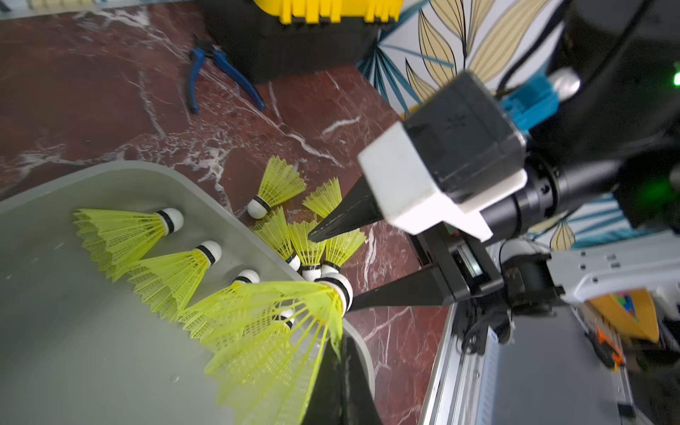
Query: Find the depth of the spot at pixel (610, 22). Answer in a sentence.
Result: The scene depth at the spot at pixel (610, 22) is 3.9 in.
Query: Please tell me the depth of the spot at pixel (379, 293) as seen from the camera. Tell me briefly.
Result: The spot at pixel (379, 293) sits 6.0 in from the camera.
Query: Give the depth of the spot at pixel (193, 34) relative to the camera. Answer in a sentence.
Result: By my estimate, the spot at pixel (193, 34) is 15.8 in from the camera.
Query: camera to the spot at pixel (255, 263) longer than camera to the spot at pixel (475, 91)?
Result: Yes
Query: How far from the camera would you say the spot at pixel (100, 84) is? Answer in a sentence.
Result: From where the picture was taken, the spot at pixel (100, 84) is about 11.9 in away.
